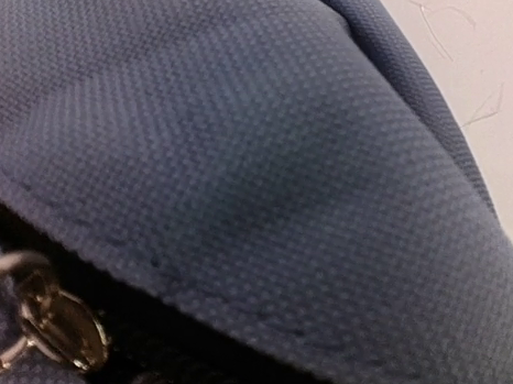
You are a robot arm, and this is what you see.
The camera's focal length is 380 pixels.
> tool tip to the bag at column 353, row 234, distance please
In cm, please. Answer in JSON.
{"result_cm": 5.7}
